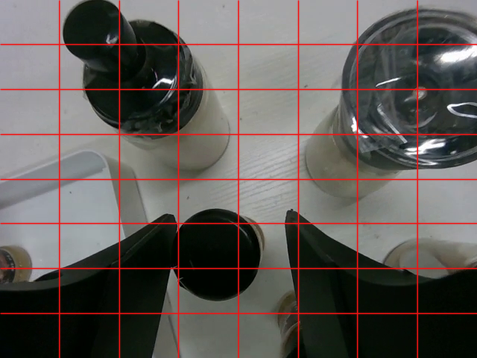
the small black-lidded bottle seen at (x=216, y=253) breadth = 4 cm
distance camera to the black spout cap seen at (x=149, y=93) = 14 cm
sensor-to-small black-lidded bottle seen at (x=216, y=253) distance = 13 cm
